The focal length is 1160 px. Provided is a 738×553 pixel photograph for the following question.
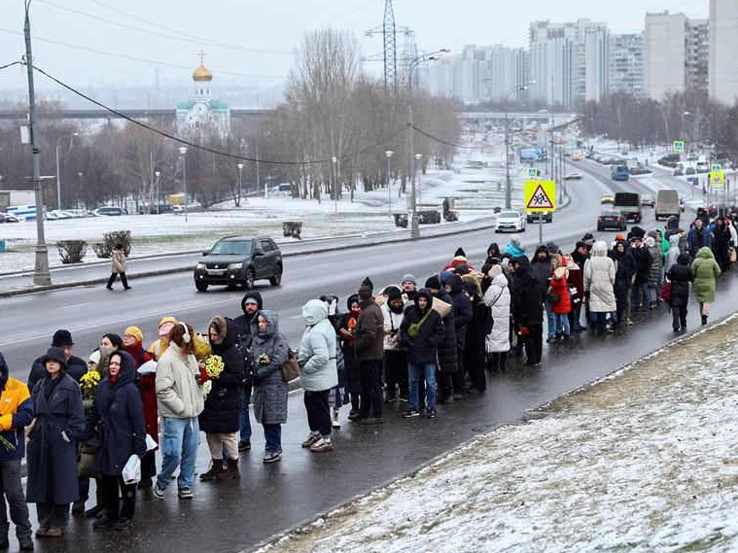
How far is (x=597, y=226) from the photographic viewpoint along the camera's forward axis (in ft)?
227

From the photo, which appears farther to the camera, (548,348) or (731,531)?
(548,348)

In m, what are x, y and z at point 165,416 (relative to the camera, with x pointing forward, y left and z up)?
(10.53, 1.85, -1.28)

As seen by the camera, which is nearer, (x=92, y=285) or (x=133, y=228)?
(x=92, y=285)

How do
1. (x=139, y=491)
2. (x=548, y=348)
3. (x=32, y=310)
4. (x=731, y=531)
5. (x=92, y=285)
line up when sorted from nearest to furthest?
(x=731, y=531) < (x=139, y=491) < (x=548, y=348) < (x=32, y=310) < (x=92, y=285)

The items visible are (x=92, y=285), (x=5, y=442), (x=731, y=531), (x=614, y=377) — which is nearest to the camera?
(x=731, y=531)

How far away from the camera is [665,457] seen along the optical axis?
9767 mm

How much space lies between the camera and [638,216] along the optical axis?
245 ft

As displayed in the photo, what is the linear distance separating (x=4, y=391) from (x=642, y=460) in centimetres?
528

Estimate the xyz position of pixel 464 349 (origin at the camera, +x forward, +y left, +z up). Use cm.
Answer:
(1581, -129, -99)

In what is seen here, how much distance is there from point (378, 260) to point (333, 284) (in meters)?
10.1

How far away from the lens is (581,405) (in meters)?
14.4

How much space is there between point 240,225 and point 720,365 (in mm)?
58159

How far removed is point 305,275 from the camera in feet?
122

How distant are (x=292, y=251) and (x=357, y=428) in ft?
121

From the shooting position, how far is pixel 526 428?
13.2 meters

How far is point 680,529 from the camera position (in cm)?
710

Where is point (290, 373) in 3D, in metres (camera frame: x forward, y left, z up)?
(11.92, 0.81, -1.00)

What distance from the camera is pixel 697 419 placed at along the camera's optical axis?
1177cm

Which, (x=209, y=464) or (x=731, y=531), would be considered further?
(x=209, y=464)

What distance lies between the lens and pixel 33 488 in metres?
9.46

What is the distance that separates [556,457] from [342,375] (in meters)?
3.86

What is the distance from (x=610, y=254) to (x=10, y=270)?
2362cm
